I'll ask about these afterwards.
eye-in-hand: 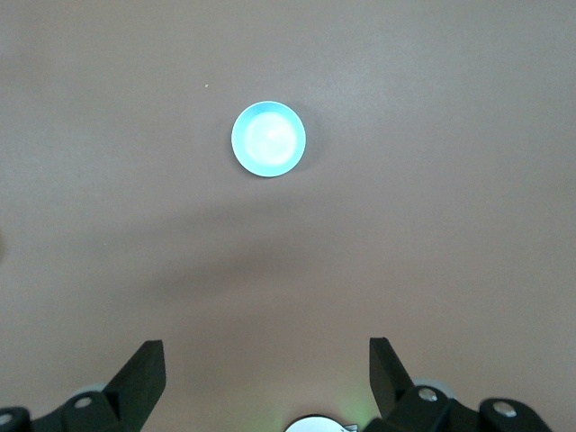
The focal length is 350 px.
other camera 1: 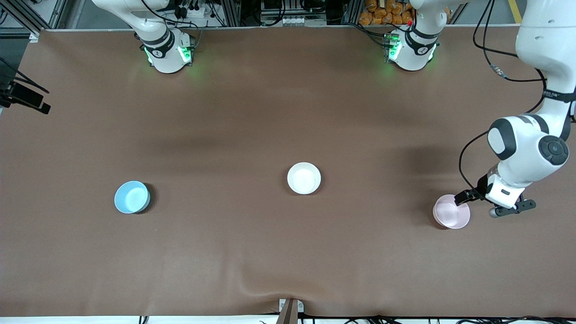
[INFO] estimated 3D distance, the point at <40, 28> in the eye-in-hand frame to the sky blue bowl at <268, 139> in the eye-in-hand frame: 41.3 cm
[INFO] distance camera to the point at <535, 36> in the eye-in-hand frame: 56.7 cm
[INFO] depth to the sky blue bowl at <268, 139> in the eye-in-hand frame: 59.9 cm
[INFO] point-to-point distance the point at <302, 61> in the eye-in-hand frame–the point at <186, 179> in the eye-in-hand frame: 28.5 cm
